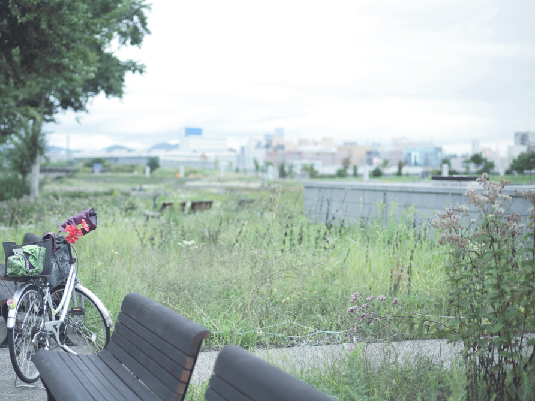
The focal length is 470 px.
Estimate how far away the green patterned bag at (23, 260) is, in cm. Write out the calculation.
Endpoints: (6, 261), (44, 261)
Actual size ≈ 29.9 cm
Size in pixels = 44 - 6 = 38 px
Depth = focal length × actual size / size in pixels = 470 × 29.9 / 38 = 369.8 cm
